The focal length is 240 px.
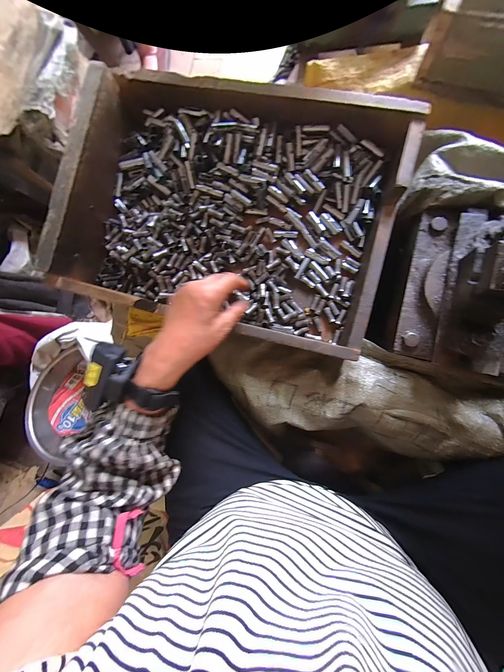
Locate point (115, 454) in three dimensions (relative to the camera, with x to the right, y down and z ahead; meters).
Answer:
(-0.143, 0.124, 0.249)

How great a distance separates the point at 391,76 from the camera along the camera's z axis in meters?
0.41

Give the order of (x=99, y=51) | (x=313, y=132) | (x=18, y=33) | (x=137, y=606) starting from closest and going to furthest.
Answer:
1. (x=137, y=606)
2. (x=313, y=132)
3. (x=18, y=33)
4. (x=99, y=51)

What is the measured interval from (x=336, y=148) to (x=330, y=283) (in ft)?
0.63

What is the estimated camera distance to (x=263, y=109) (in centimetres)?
34.1

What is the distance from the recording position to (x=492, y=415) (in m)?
0.33

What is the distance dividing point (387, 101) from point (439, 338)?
1.016 ft

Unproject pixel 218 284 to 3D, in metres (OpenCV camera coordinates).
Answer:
(-0.037, -0.056, 0.260)

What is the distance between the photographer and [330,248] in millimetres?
370

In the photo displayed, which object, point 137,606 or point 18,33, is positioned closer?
point 137,606

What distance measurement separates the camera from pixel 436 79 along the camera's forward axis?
38.5 cm

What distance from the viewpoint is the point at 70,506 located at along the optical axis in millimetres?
235

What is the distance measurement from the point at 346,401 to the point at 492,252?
24.3 cm

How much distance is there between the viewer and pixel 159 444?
1.002ft

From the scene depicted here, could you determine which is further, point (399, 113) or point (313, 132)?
point (313, 132)

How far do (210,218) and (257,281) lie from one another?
128 mm

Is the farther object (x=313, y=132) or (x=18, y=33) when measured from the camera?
(x=18, y=33)

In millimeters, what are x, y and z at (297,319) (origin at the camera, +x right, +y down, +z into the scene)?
(71, -25, 375)

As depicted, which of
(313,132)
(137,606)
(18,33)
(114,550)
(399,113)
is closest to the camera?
(137,606)

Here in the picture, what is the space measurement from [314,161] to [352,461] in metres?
0.76

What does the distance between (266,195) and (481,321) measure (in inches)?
13.30

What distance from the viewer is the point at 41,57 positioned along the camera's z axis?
22.28 inches

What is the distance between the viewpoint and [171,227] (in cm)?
38.0
